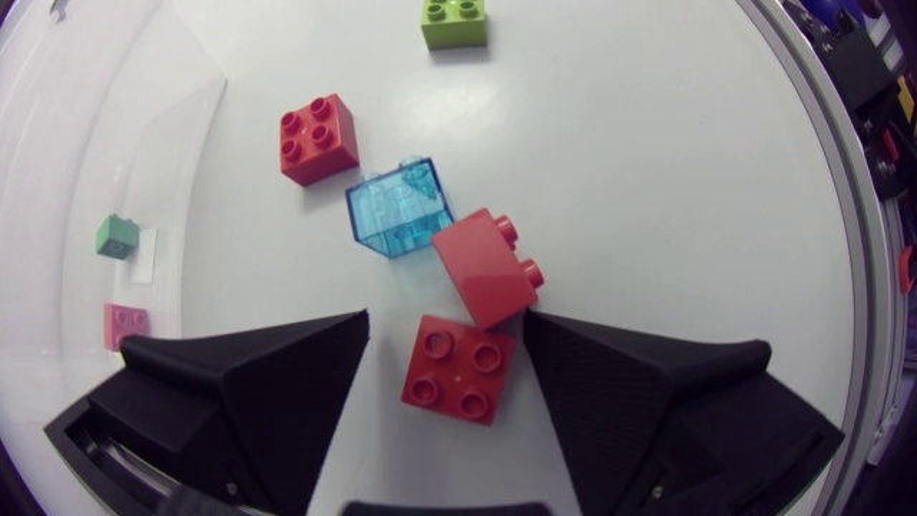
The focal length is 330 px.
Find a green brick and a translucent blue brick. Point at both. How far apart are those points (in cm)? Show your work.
Green brick: at (453, 19), depth ≈ 13.3 cm
Translucent blue brick: at (396, 202), depth ≈ 10.1 cm
Difference in the image plane ≈ 9.6 cm
Depth difference = 13.3 - 10.1 = 3.2 cm
Straight-line distance = √(difference in the image plane² + depth difference²) = √(9.6² + 3.2²) = 10.1 cm
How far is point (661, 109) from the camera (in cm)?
12.4
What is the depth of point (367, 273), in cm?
13.0
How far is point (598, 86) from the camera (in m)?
0.132
